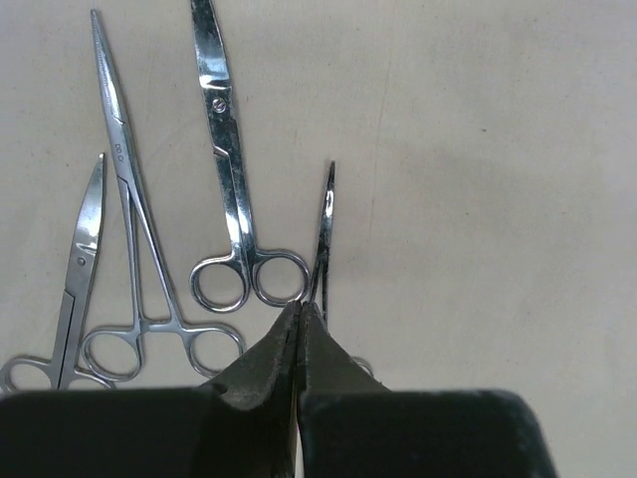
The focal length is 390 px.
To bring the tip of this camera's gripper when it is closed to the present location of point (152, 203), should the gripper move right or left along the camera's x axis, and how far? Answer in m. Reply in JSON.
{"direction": "left", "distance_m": 0.062}

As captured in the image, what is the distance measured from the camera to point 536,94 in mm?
147

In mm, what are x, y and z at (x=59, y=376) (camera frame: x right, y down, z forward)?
(-130, 66, 187)

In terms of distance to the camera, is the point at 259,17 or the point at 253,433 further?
the point at 259,17

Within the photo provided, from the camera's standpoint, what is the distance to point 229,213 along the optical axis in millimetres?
160

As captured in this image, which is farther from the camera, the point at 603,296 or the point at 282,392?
the point at 603,296

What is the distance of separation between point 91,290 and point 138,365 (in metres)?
0.044

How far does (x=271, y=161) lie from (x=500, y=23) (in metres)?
0.097

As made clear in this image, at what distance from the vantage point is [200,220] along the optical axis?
0.161m

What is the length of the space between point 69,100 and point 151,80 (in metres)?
0.032

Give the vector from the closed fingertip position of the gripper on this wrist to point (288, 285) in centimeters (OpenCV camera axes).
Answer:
(-0.8, -0.5, 2.6)

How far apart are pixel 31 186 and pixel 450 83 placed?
0.168m

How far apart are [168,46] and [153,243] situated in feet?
0.251

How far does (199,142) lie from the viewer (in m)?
0.149

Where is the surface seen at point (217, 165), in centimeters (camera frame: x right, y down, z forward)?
(-4.2, -3.0, 15.2)

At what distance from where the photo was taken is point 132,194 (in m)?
0.154

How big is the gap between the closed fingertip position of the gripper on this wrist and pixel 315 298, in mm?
29

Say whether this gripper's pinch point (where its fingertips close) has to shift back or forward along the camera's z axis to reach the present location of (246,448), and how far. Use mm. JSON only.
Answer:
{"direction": "back", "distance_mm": 98}

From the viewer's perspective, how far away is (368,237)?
167 millimetres

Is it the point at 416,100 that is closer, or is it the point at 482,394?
the point at 482,394

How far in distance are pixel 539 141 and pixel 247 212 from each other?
0.121 metres

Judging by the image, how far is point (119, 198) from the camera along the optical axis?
15.6cm

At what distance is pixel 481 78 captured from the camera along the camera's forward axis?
144mm

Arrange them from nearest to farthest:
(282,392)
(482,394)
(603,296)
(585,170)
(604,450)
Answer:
1. (482,394)
2. (282,392)
3. (585,170)
4. (603,296)
5. (604,450)

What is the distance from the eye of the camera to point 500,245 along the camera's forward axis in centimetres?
17.1

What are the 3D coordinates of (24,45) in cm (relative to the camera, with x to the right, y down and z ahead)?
(-10.4, -6.8, 13.3)

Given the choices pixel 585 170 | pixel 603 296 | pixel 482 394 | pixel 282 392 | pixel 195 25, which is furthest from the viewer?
pixel 603 296
